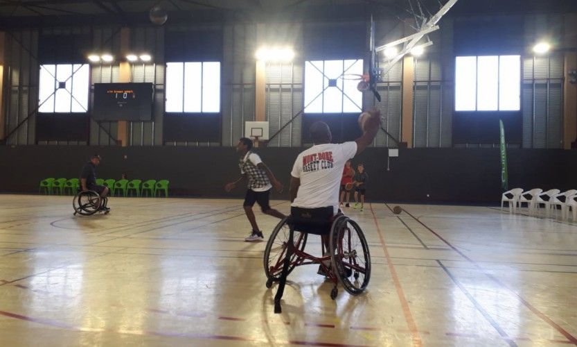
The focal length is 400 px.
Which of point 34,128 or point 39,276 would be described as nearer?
point 39,276

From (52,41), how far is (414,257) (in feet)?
79.8

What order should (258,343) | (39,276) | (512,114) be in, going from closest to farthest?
(258,343) < (39,276) < (512,114)

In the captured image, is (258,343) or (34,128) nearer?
(258,343)

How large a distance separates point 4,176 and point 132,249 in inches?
850

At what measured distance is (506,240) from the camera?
22.6ft

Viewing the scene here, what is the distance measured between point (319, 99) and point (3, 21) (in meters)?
17.8

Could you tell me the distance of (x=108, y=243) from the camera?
5.94 metres

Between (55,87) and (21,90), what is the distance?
214 cm

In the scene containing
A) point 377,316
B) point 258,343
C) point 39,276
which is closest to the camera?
point 258,343

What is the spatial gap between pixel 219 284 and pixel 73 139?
21.9 metres

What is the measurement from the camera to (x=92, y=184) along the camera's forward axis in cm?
986

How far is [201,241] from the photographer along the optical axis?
626 centimetres

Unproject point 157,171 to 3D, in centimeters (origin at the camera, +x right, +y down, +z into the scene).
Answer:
(-692, -9, 2127)

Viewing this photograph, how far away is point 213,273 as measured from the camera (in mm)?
4219

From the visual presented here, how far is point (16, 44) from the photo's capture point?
907 inches

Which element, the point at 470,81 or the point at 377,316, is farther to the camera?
the point at 470,81

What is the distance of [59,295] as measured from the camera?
11.0 ft

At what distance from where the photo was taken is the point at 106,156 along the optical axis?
70.4 ft

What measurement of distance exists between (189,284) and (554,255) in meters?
4.89

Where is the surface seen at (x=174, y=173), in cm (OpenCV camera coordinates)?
(-603, -2, 2122)

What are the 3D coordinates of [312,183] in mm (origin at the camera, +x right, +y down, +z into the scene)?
(204, 87, 3488)

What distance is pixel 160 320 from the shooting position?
283cm
